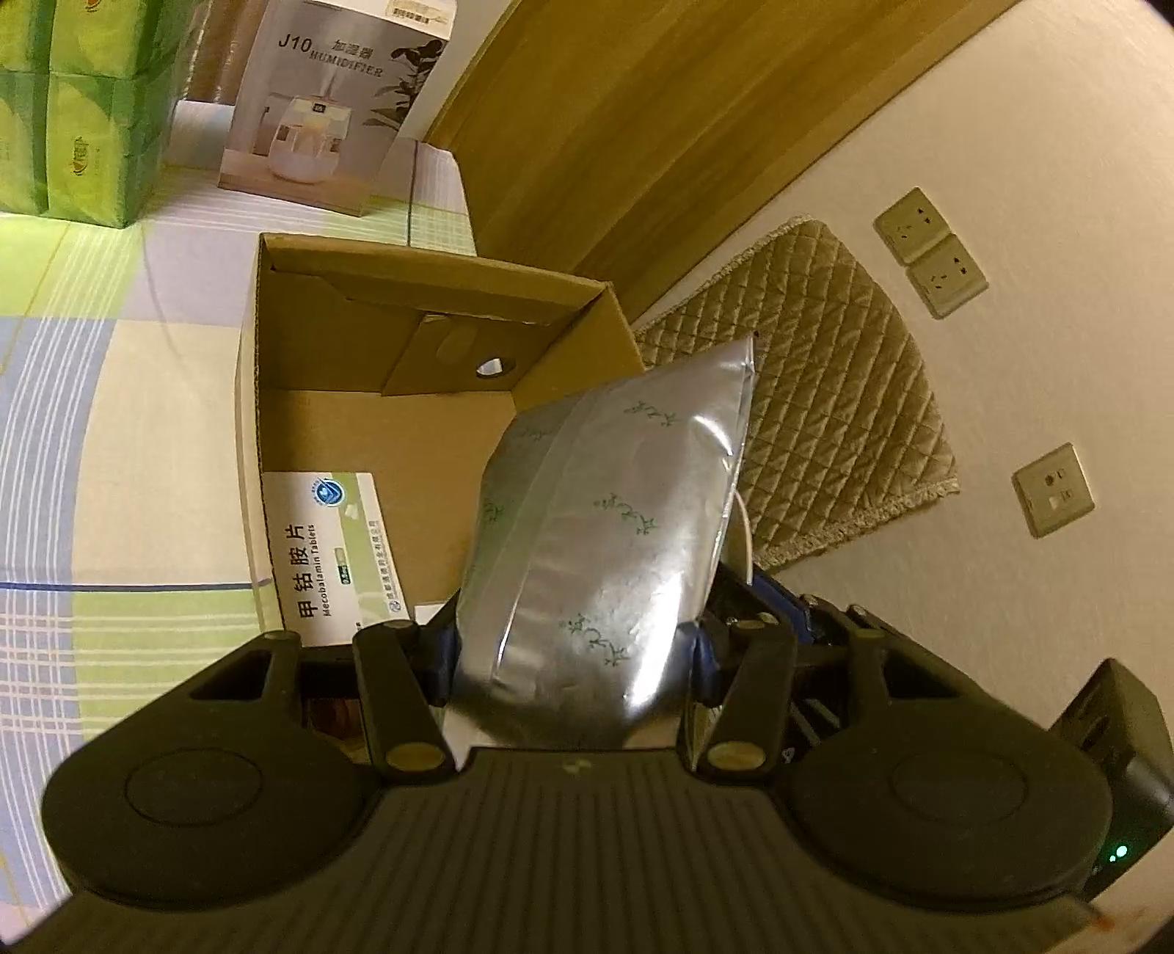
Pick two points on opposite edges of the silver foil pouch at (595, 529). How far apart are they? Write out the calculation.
Actual size: about 6.0 cm
Edges: (479, 503), (720, 557)
Apparent size = sqrt((720 - 479)^2 + (557 - 503)^2) = 247 px
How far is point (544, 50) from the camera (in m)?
0.433
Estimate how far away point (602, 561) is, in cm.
11.6
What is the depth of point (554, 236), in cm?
71.5
